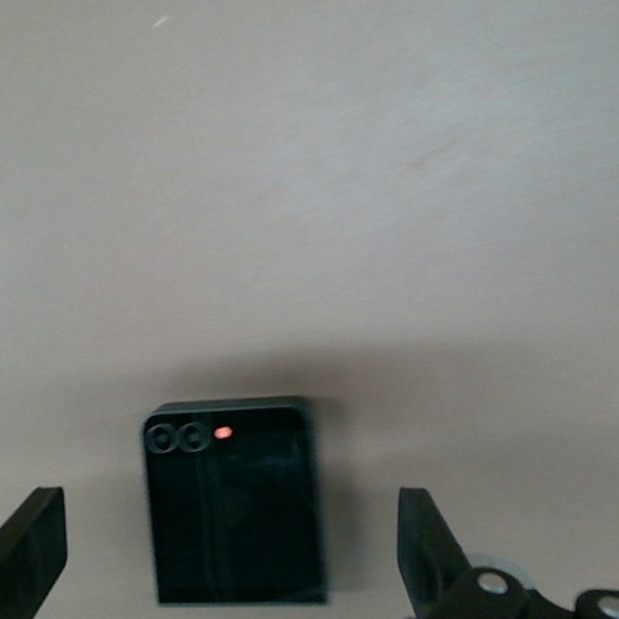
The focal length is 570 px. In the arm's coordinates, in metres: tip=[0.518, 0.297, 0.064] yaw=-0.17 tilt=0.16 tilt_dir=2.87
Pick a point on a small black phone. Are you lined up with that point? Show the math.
Small black phone: at (234, 503)
Spot straight below the gripper: (261, 442)
Gap right in the image ≈ -0.011 m
Gap up in the image ≈ -0.023 m
Image right, in the arm's axes = (cos(yaw), sin(yaw)) = (cos(-0.17), sin(-0.17)) = (0.986, -0.169)
Image up, in the arm's axes = (-sin(yaw), cos(yaw)) = (0.169, 0.986)
Move = gap right × image right + gap up × image up = -0.011 × (0.986, -0.169) + (-0.023) × (0.169, 0.986) = (-0.015, -0.021) m
New position = tip + move = (0.518, 0.297) + (-0.015, -0.021) = (0.503, 0.276) m
Length of the move = √((-0.015)² + (-0.021)²) = 0.026 m
Lined up (within 0.02 m)? 0.026 ≥ 0.02, so no
